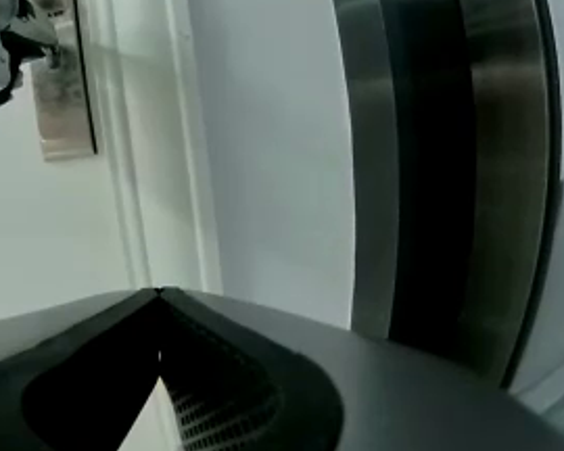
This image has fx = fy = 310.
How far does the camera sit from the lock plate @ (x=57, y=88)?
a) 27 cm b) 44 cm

a

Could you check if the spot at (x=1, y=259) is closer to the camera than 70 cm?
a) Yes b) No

a

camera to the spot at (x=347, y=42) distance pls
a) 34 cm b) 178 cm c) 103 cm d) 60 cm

a

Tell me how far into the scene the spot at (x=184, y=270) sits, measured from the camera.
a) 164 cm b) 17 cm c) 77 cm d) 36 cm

d

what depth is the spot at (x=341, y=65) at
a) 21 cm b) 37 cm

b

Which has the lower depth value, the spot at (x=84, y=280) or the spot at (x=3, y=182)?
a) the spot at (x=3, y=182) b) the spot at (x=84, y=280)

a

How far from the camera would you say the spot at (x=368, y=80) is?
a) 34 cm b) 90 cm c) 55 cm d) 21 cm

a

